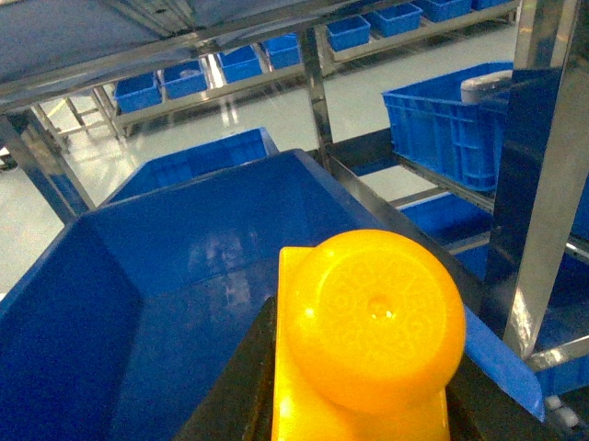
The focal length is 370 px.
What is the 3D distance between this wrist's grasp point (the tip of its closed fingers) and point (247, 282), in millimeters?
492

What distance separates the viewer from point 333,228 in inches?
16.33

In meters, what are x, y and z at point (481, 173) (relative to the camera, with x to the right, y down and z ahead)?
(0.319, -0.099, 0.654)

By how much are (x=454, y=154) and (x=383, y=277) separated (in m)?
0.719

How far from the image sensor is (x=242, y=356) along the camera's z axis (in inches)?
2.84

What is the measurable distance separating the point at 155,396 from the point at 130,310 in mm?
166

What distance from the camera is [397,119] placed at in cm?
95.0

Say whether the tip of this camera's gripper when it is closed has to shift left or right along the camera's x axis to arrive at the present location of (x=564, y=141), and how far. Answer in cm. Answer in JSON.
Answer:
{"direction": "right", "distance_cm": 14.6}

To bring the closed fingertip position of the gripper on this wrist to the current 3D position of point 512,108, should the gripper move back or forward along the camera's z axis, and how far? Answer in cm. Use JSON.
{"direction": "forward", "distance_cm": 13.4}

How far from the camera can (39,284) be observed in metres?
0.391

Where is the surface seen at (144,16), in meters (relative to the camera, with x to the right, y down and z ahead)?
(-0.101, -0.137, 0.239)

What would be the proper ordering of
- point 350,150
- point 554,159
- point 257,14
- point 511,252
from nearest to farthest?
point 554,159
point 511,252
point 257,14
point 350,150

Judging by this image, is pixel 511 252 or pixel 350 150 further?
pixel 350 150

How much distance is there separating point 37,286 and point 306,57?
2.400 ft

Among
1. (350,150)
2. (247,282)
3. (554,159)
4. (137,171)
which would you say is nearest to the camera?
(554,159)

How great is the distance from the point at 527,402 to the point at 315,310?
14.1cm

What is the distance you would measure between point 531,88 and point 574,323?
294mm

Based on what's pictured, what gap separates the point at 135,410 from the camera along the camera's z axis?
0.424 metres

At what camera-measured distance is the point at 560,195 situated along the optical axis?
0.794 feet

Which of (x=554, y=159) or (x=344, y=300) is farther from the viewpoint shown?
(x=554, y=159)

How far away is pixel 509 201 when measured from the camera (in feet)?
0.876

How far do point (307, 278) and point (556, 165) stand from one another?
0.755ft

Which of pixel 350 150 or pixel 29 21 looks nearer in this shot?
pixel 29 21

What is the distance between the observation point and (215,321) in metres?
0.522

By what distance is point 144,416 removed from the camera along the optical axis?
41.4 cm

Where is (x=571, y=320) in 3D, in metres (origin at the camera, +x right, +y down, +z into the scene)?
(0.287, 0.097, 0.391)

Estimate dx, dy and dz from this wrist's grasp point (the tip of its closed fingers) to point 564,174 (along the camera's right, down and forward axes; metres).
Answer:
(0.157, -0.057, 0.132)
